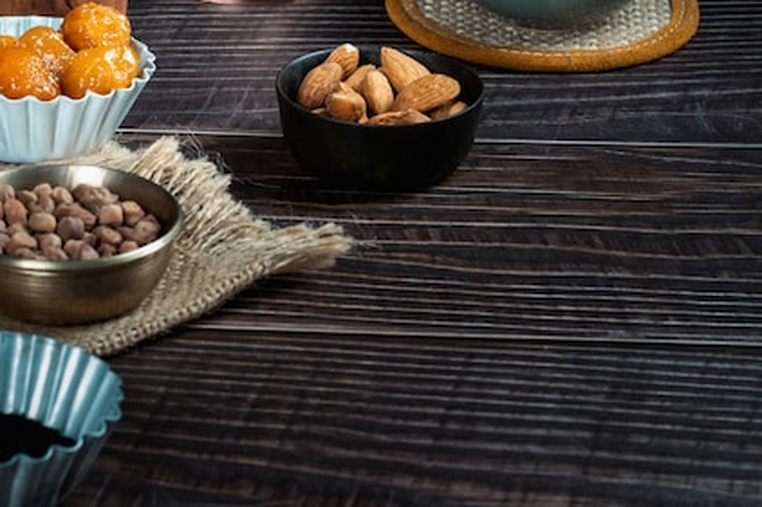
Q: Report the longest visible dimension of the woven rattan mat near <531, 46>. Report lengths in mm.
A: About 119 millimetres.
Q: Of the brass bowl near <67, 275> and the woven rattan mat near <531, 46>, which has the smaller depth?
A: The brass bowl.
